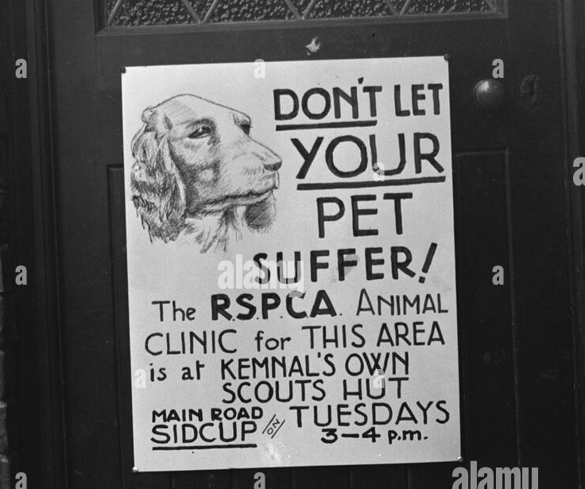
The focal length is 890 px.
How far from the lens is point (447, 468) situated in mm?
2385

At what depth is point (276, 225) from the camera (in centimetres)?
239

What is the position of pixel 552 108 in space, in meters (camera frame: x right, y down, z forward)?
(0.70, -0.36, 2.45)

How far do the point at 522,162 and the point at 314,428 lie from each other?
3.00ft

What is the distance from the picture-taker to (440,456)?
2.37 m

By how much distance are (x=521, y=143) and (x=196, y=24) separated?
935mm

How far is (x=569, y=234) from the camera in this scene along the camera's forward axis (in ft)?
7.98

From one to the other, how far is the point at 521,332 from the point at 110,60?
134 centimetres

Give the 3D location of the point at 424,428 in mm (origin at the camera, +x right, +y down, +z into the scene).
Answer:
(357, 498, 2376)

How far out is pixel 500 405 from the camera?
2.40m

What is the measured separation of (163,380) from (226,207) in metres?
0.50

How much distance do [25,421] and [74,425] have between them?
0.43 feet

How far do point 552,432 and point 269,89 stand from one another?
120 centimetres

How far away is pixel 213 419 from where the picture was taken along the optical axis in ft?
7.74

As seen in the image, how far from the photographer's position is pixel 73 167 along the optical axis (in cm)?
240

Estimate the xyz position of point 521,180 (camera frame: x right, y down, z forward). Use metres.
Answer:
(0.62, -0.17, 2.44)

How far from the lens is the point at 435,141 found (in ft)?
7.93

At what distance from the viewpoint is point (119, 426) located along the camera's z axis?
7.78 feet
